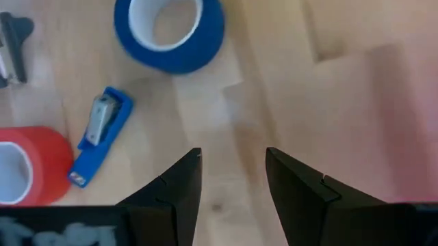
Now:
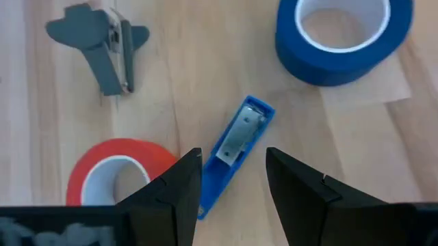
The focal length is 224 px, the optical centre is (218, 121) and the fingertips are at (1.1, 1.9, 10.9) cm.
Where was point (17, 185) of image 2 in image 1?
out of view
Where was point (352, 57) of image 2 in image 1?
[176, 53]
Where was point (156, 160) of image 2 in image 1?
[45, 142]
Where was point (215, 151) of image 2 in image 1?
[85, 134]
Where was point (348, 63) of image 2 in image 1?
[175, 59]
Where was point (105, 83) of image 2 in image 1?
out of view
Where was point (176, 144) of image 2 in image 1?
[65, 126]
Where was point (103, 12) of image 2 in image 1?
out of view
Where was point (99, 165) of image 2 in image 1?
out of view
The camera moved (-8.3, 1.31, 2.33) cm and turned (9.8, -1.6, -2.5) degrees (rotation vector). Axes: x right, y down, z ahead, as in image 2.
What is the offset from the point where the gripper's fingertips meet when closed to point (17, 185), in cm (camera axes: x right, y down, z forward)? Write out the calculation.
In image 1: out of view, so can't triangulate
Depth by eye ~ 16.0 cm
Right of the camera = (x - centre x) * depth / focal length = (17 - 218) * 16.0 / 224 = -14.4 cm
Down from the camera = (y - centre y) * depth / focal length = (185 - 121) * 16.0 / 224 = 4.6 cm
From the fingertips = (right, down, depth) - fingertips = (-14.4, 4.6, 16.0) - (1.1, 1.9, 10.9) = (-15.5, 2.7, 5.1) cm
Would the fingertips close on that exact spot? no
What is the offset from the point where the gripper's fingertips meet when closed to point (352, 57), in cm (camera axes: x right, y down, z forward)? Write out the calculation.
In image 1: (176, 53)
Lens distortion: small
With the camera's turn undone = (176, 53) rotated by (-9.8, 1.6, 2.5) degrees = (186, 92)
Parallax in x = 186 - 352 = -166 px
Pixels from centre = 186 - 218 = -32 px
Depth = (focal length * move right - pixels from centre * move ahead) / parallax = (224 * (-8.3) - (-32) * 2.33) / (-166) = (-1859.2 - (-74.56)) / (-166) = -1784.64 / (-166) = 10.8 cm
Right of the camera ~ 6.6 cm
Down from the camera ~ -3.2 cm
From the fingertips = (right, down, depth) - fingertips = (6.6, -3.2, 10.8) - (1.1, 1.9, 10.9) = (5.5, -5.1, -0.1) cm
Would the fingertips close on that exact spot? no
